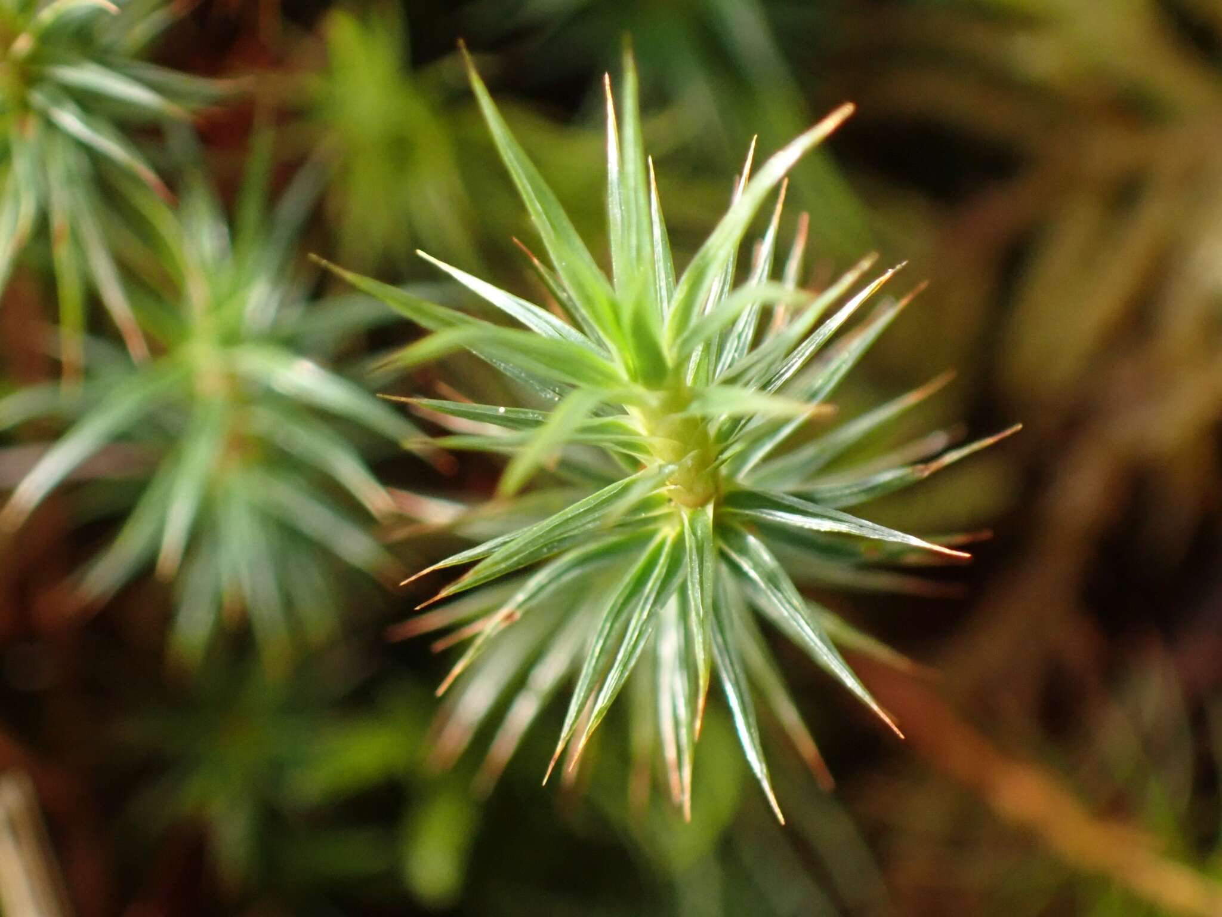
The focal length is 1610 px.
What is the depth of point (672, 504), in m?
0.035
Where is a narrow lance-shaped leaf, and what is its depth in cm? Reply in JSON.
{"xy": [551, 221], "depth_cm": 3.3}
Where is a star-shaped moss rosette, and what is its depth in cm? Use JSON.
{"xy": [664, 466], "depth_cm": 3.4}
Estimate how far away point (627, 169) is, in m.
0.032
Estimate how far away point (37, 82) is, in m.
0.043
